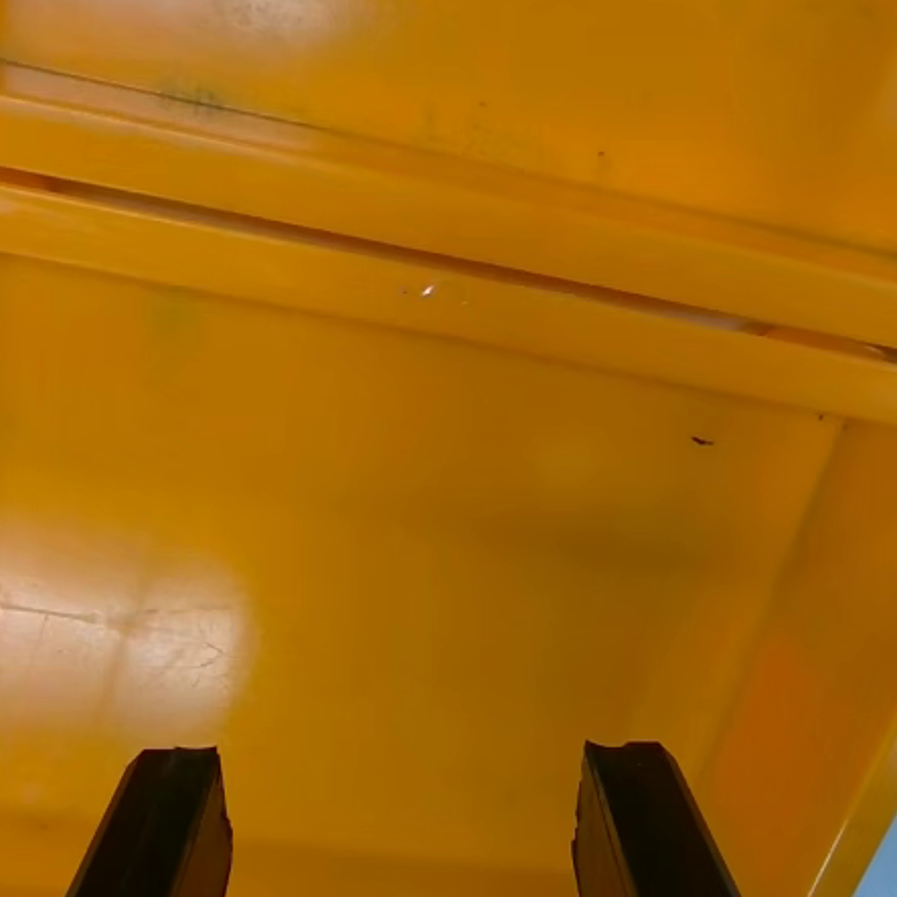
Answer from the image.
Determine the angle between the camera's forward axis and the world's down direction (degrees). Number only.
24
